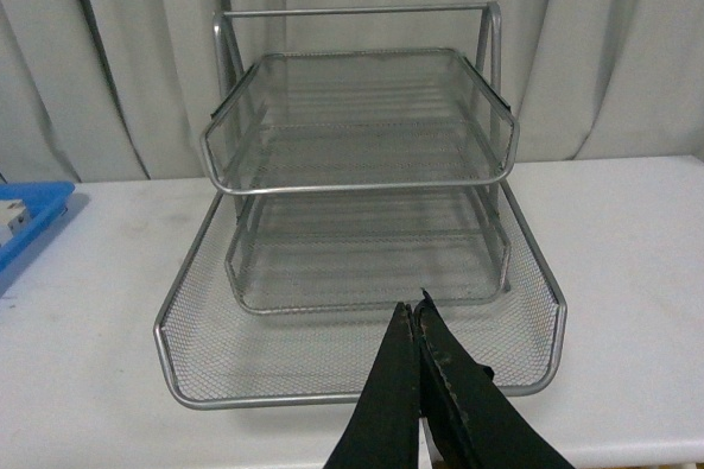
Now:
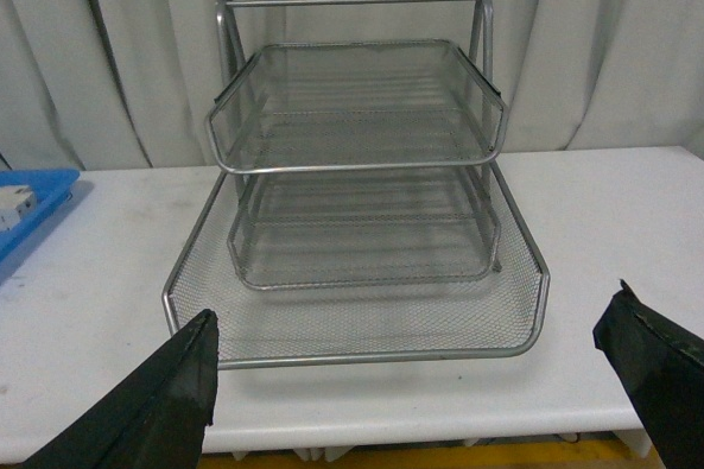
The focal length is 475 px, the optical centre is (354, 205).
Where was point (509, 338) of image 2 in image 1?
[524, 375]
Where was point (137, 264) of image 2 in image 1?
[132, 283]
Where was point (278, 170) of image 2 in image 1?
[277, 190]
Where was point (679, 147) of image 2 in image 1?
[691, 157]
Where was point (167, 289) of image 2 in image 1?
[160, 319]
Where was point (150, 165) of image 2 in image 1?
[147, 177]
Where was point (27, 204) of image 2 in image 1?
[20, 220]
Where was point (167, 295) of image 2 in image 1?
[160, 327]
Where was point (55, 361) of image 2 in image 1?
[44, 390]
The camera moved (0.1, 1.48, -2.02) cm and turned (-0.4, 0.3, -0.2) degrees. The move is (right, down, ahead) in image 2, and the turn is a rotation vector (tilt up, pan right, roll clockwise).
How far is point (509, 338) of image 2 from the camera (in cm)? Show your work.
In image 1: (524, 375)
Lens distortion: small
With the camera's turn undone = (524, 375) rotated by (0.4, -0.3, 0.2) degrees = (520, 372)
Shift in y = 372 - 338 = 34 px
Pixels from centre = 372 - 205 = 167 px
Depth = (focal length * move down - pixels from centre * move ahead) / shift = (475 * 1.48 - 167 * (-2.02)) / 34 = (703 - (-337.34)) / 34 = 1040.34 / 34 = 30.6 cm
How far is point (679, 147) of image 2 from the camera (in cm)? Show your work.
In image 1: (691, 157)
Lens distortion: small
With the camera's turn undone = (691, 157) rotated by (0.4, -0.3, 0.2) degrees = (688, 155)
Shift in x = 688 - 679 = 9 px, too small to triangulate
Estimated depth ~ 77.5 cm
